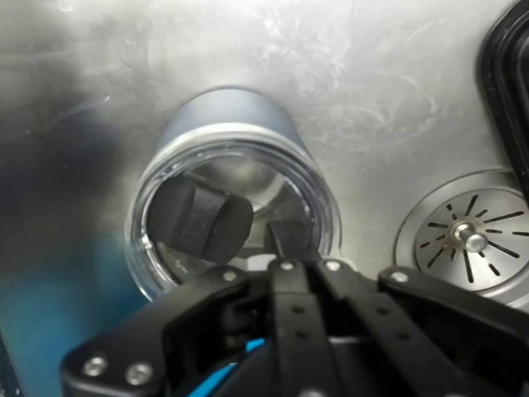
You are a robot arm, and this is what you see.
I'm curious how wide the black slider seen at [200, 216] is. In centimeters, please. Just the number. 2.9
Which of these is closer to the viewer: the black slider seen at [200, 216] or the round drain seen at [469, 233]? black slider
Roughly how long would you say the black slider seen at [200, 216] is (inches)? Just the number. 1.7
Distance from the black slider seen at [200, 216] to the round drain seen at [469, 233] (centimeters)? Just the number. 22.1
